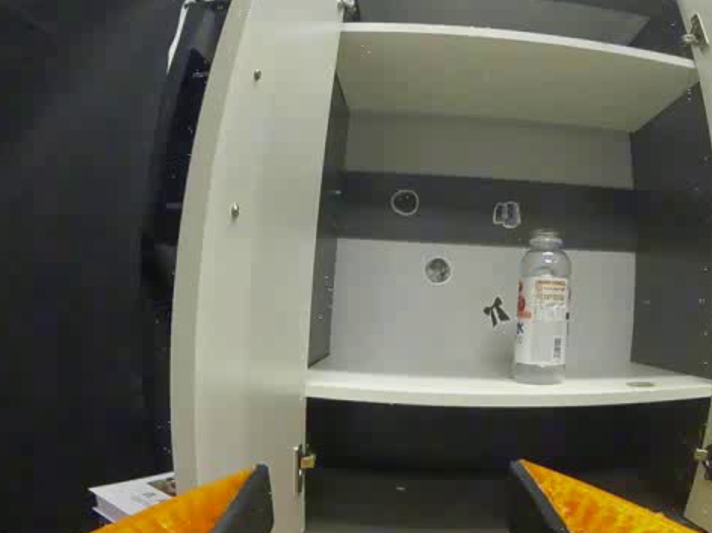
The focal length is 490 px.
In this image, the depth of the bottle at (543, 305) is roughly 498 millimeters.
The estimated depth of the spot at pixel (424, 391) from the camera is 452 millimeters.
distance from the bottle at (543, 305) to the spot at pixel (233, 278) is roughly 368 millimeters
